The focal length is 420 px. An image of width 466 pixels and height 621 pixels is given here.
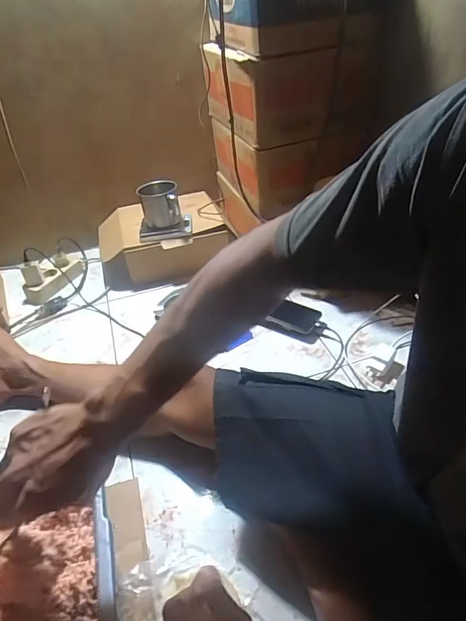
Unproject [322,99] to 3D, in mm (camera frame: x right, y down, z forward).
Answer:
(175, -414, 824)

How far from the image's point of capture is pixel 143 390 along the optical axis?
1.253 feet

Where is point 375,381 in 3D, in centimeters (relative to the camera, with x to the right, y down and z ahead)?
(25.3, 12.7, 74.4)

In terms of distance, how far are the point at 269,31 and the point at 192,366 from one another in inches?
24.92

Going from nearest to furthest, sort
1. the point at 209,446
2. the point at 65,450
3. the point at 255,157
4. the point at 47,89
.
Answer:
the point at 65,450, the point at 209,446, the point at 255,157, the point at 47,89

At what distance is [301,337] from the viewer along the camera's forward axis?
0.848 metres

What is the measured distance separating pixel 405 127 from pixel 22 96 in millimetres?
1040

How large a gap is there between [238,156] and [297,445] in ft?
2.132

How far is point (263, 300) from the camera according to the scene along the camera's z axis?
1.349 feet

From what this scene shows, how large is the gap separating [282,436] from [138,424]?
223 mm

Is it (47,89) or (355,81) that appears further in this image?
(47,89)

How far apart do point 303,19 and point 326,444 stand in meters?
0.701

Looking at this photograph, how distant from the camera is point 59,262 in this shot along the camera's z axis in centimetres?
107.4

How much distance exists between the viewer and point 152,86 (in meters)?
1.097

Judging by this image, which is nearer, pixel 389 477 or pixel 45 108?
pixel 389 477

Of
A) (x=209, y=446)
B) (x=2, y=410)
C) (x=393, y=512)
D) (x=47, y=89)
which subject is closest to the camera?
(x=393, y=512)

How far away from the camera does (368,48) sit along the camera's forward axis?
807 mm

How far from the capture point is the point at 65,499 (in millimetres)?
364

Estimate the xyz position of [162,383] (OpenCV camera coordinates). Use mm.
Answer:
(-66, 68, 392)

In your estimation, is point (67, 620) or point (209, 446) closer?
point (67, 620)

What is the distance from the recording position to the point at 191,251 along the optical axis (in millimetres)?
1014

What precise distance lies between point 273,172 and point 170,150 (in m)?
0.550

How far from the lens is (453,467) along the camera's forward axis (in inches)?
13.53
